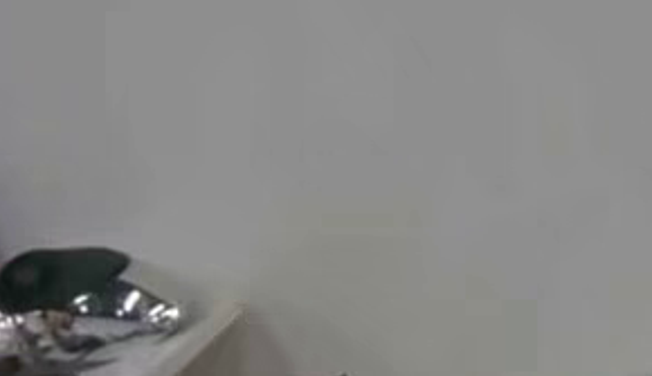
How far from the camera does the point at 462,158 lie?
0.685 m

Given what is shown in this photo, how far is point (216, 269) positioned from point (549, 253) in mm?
331

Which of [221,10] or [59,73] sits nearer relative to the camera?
[221,10]

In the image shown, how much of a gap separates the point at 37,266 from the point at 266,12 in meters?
0.316

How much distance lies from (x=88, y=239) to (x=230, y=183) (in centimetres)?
16.4

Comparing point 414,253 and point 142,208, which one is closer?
point 414,253

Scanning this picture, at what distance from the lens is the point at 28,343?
29.21 inches

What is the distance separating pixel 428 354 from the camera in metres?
0.730

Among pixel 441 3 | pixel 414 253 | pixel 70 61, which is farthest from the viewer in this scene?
pixel 70 61

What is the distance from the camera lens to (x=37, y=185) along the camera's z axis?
807 mm

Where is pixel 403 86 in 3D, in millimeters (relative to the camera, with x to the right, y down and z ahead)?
(74, -93, 688)

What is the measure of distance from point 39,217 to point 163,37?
0.230 metres

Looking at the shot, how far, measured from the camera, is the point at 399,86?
27.13 inches

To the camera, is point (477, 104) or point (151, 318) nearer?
point (477, 104)

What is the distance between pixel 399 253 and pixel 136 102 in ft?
0.957

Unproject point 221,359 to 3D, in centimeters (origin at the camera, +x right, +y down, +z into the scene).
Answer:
(-10.4, 17.7, 79.1)

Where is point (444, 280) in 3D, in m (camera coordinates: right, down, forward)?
(0.116, 0.090, 0.711)

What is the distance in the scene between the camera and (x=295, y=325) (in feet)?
2.499

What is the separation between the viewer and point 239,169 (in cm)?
74.6

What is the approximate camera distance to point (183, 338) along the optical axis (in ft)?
2.235

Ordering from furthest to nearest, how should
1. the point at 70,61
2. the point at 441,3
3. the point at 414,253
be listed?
1. the point at 70,61
2. the point at 414,253
3. the point at 441,3

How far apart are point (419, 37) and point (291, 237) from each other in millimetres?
230

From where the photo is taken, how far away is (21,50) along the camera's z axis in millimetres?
783
